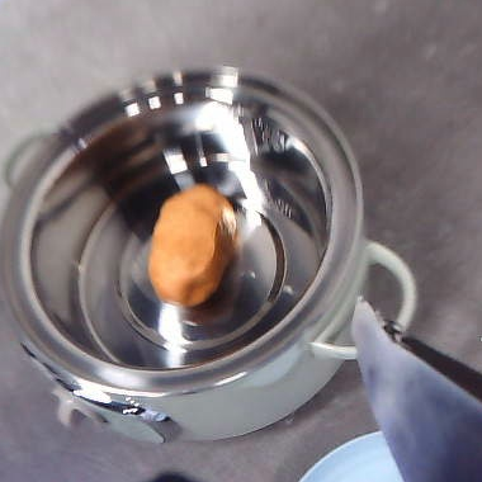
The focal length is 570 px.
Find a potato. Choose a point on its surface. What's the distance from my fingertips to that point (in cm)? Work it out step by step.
Where the fingertips would meet: at (161, 328), depth: about 13.4 cm
Potato: at (192, 244), depth: about 38.4 cm
Forward = object depth - fingertip depth = 38.4 - 13.4 = 25.0 cm
Right of the fingertips: about 2.0 cm
Down from the fingertips: about -0.8 cm
Straight-line distance = sqrt(forward^2 + right^2 + down^2) = sqrt(25.0^2 + 2.0^2 + (-0.8)^2) = 25.1 cm
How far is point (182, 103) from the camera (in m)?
0.419
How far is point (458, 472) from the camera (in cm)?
9.0
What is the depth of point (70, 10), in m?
0.712
